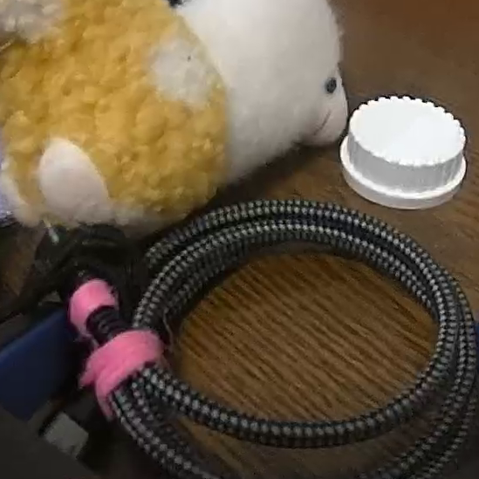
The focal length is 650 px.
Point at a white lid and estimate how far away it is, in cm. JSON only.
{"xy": [404, 148], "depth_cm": 19.5}
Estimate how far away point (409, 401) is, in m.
0.119
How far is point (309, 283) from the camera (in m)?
0.172
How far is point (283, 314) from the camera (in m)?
0.164
